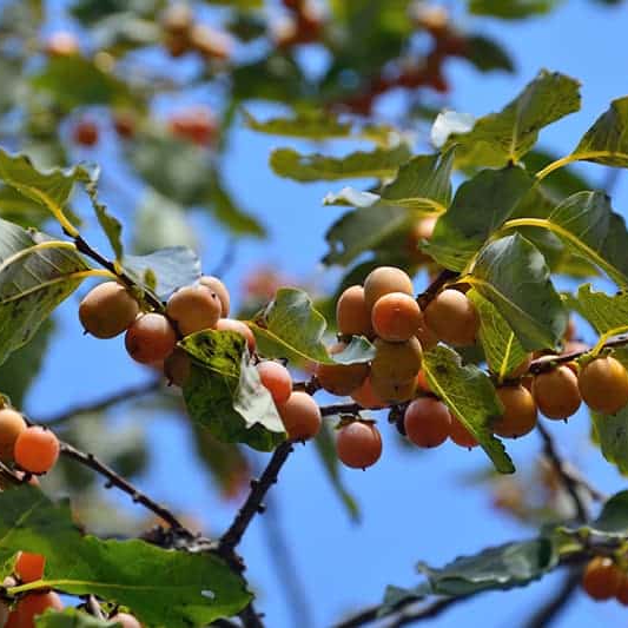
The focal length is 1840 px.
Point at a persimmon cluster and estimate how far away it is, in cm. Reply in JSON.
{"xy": [411, 384], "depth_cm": 59.1}
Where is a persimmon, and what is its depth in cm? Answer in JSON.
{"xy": [107, 310], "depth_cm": 57.6}
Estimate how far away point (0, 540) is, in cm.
54.3
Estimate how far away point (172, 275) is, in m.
0.585
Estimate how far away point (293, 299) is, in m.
0.592
